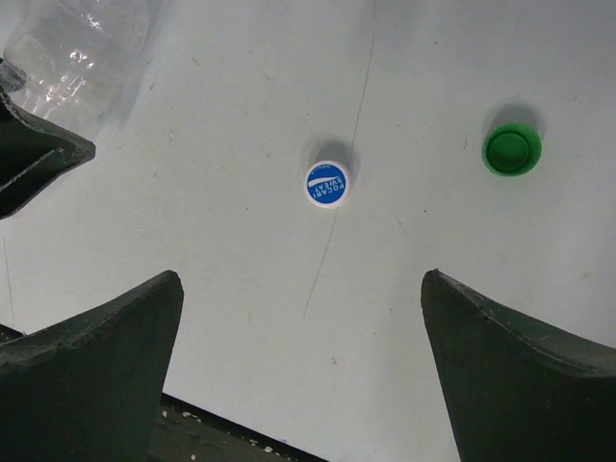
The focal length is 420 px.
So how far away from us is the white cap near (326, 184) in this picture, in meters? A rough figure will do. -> 0.26 meters
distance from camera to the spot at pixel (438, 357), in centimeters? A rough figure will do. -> 13 centimeters
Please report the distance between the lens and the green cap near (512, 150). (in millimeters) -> 244 millimeters
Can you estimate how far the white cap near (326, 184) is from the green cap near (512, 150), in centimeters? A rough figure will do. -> 11 centimeters
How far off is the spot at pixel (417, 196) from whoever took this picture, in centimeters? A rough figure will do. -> 26 centimeters
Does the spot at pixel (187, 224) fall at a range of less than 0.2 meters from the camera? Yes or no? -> No
